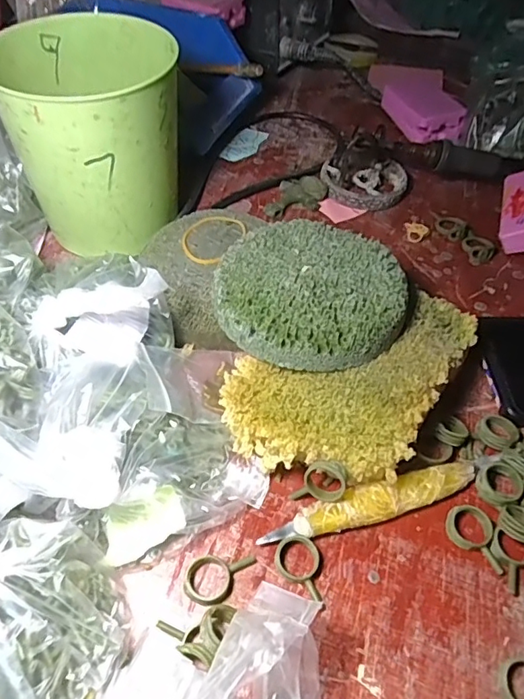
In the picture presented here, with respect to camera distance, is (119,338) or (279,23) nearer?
(119,338)

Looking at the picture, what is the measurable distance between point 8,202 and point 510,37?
0.51m

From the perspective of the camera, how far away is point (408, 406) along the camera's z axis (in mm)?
255

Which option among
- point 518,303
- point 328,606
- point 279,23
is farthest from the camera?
point 279,23

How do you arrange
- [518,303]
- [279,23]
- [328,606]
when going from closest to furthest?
[328,606] < [518,303] < [279,23]

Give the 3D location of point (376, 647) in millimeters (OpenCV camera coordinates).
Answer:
(50, 131, 223)

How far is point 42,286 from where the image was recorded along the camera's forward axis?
0.29 metres

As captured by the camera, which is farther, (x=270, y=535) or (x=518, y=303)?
(x=518, y=303)

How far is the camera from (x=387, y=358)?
0.27m

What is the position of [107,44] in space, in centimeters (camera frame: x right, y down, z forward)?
(-10.6, -20.9, 35.7)

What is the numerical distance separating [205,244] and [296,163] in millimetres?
171

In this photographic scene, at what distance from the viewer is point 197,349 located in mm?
315

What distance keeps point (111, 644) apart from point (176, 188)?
0.964ft

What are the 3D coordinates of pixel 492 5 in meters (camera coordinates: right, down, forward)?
(0.255, -0.380, 0.591)

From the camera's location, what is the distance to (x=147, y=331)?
0.959 feet

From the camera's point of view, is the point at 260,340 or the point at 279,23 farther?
the point at 279,23

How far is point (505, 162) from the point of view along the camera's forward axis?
412mm

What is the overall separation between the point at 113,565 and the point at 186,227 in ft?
0.70

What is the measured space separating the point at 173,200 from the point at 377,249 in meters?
0.16

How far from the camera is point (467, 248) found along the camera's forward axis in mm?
388

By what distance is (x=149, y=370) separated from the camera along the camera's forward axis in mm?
268

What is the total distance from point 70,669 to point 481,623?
0.581ft

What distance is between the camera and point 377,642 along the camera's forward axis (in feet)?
0.73
